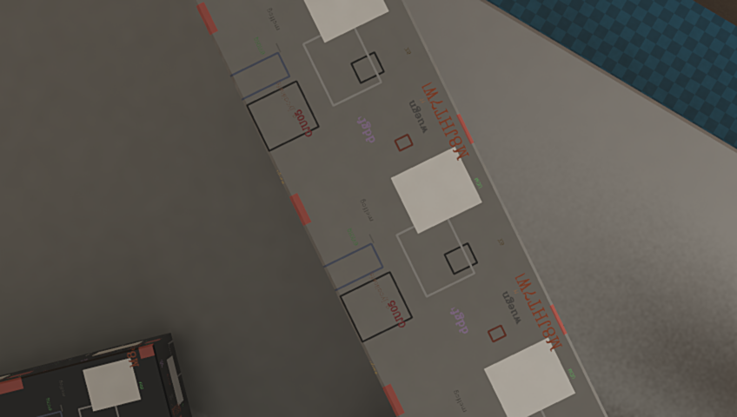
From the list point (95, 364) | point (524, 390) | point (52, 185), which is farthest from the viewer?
point (52, 185)

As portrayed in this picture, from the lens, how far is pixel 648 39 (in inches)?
64.34

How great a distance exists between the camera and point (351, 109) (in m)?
0.41

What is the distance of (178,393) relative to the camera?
688 millimetres

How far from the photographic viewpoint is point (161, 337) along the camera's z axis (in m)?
0.69

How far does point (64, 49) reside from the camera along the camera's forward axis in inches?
28.01

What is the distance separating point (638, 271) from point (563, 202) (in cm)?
4.9

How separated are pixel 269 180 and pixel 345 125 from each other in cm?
30.7

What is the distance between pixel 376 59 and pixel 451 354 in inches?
3.32

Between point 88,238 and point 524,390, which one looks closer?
point 524,390

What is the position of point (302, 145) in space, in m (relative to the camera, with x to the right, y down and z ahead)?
(-0.018, -0.017, 0.407)

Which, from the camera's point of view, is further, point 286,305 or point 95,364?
point 286,305

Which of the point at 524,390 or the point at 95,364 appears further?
the point at 95,364

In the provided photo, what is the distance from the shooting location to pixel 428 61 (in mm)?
407

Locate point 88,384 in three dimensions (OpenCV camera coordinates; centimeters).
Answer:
(-12.5, 7.8, 65.4)

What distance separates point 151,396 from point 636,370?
23.4cm

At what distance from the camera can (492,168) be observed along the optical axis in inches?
28.02

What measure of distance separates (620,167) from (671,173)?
0.082 ft

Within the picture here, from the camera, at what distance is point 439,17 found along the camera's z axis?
0.71m

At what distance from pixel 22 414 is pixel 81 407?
2.7 cm

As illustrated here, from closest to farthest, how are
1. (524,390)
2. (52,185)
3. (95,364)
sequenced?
1. (524,390)
2. (95,364)
3. (52,185)

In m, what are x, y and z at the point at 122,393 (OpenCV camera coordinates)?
(-0.109, 0.083, 0.654)

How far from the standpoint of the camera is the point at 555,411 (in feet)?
1.34
